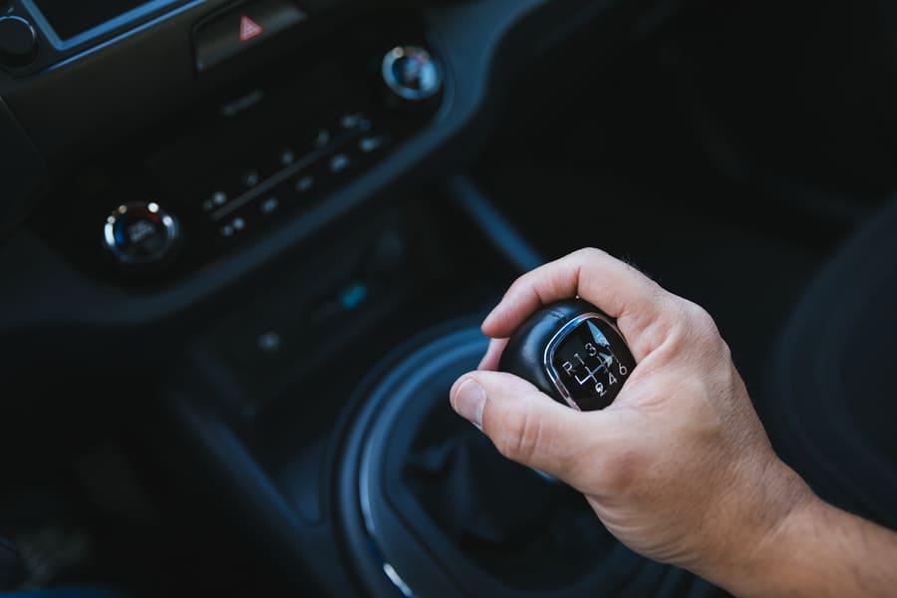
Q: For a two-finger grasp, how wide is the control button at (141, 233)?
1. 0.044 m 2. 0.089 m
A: 1
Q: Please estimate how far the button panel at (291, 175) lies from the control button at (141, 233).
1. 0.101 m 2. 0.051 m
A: 1
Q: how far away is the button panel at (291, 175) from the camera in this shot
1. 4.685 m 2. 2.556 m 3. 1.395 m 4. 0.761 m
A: 4
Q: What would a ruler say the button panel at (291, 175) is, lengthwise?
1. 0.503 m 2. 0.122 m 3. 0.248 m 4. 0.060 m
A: 2
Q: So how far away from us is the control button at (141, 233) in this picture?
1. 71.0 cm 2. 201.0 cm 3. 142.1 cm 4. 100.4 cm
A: 1
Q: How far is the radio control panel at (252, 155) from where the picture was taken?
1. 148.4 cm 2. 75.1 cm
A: 2
